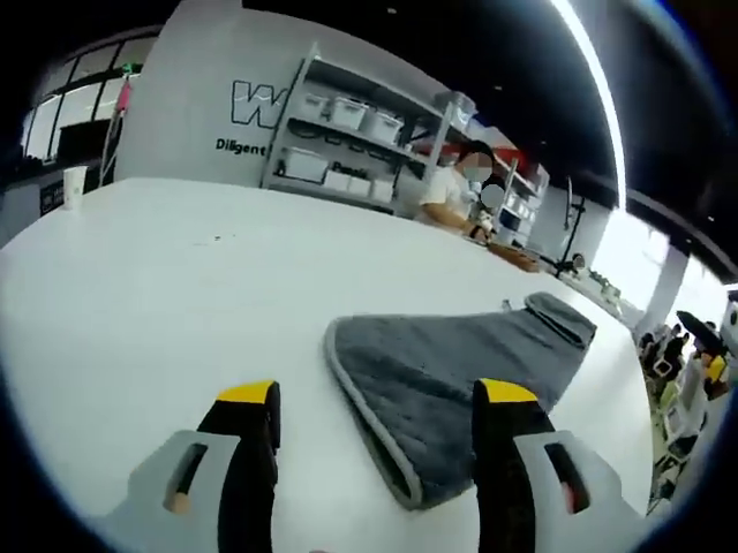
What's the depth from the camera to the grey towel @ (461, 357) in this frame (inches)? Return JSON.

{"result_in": 8.2}

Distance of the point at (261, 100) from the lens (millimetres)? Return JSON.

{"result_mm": 1763}

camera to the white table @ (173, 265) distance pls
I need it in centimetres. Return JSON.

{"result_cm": 20.0}

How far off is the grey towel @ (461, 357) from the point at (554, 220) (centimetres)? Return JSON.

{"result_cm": 596.6}

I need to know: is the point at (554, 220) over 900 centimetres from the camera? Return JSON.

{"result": false}

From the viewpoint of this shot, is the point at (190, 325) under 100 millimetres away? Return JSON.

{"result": false}

